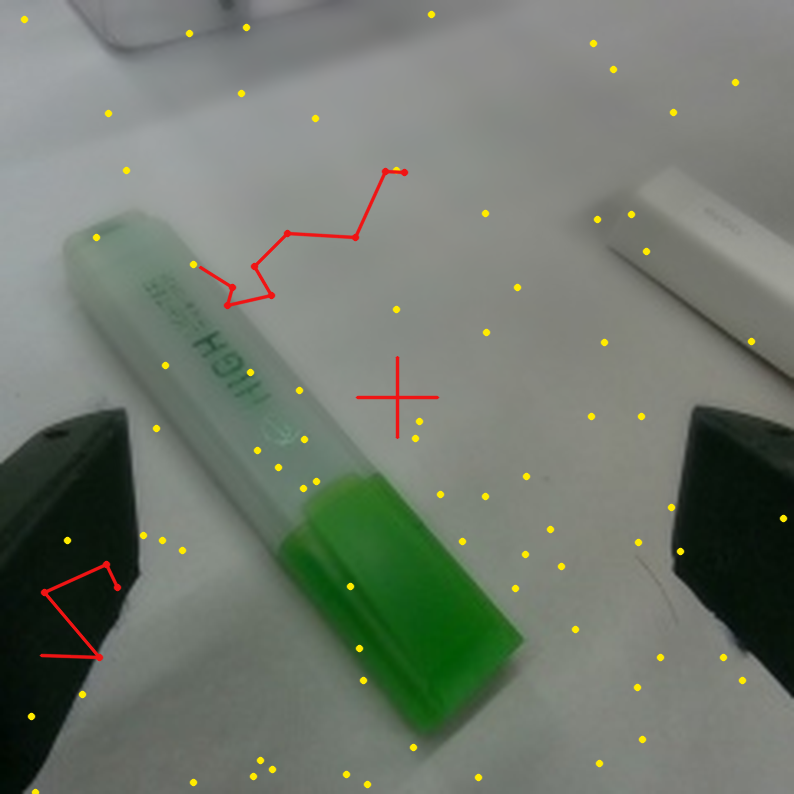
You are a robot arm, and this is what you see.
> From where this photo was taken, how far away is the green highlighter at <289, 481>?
129 mm
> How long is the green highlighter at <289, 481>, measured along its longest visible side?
119 mm
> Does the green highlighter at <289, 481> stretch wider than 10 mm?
yes
